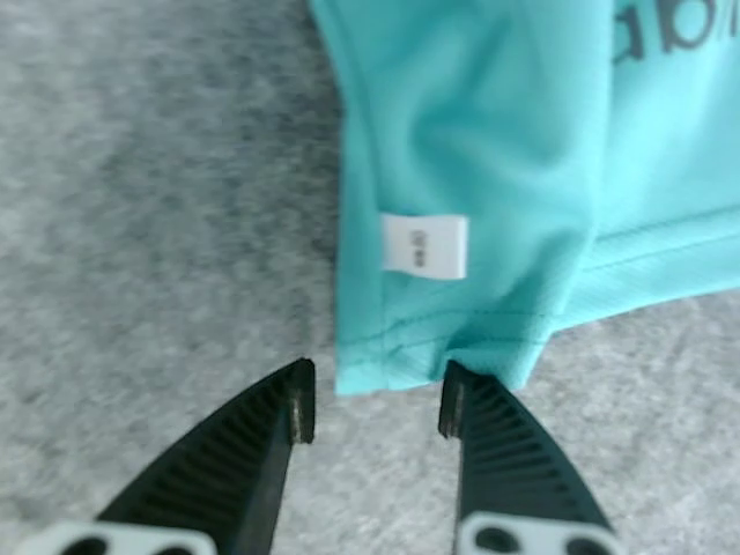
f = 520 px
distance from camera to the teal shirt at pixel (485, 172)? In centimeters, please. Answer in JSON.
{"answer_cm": 11.7}

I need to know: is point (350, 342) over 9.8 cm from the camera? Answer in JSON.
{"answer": true}

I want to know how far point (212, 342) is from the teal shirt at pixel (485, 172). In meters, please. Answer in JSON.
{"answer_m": 0.077}

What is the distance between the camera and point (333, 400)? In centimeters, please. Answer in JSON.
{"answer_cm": 13.5}

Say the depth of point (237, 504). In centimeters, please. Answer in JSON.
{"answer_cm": 8.4}

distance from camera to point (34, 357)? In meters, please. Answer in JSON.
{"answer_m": 0.129}

